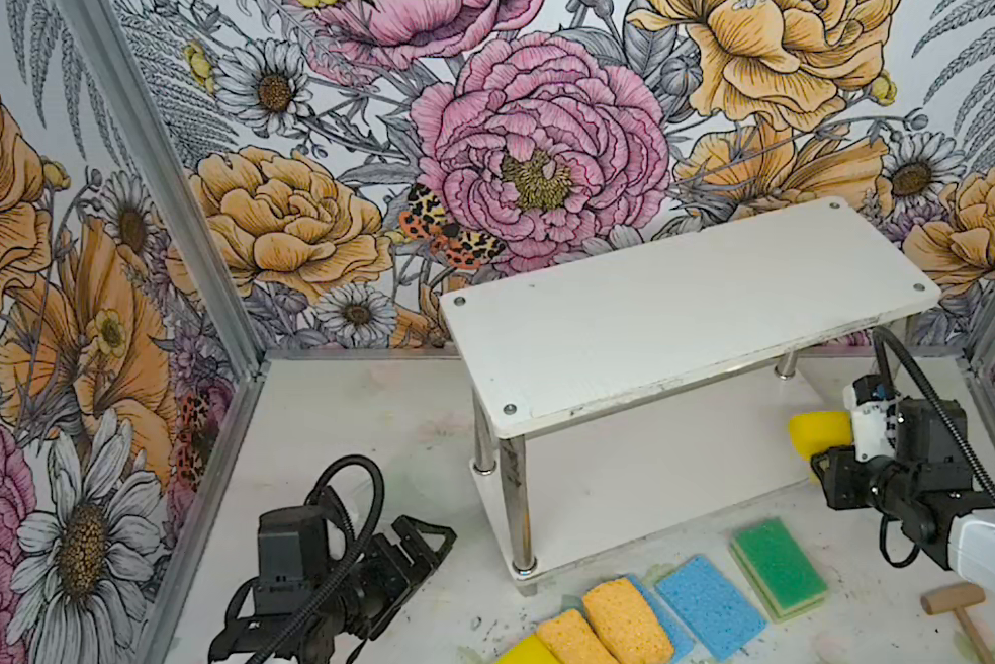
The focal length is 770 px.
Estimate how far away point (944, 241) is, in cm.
113.5
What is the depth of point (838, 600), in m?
0.964
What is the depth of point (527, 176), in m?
1.049
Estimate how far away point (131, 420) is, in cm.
96.2
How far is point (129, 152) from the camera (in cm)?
96.9
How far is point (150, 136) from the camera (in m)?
0.966
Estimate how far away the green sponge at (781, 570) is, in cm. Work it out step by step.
Edges: (755, 526), (807, 613)
Physical size ≈ 12.4 cm
Size in pixels = √((807 - 755)² + (613 - 526)²) = 101 px
Distance from the camera = focal length · physical size / size in pixels = 770 · 12.4 / 101 = 94.5 cm
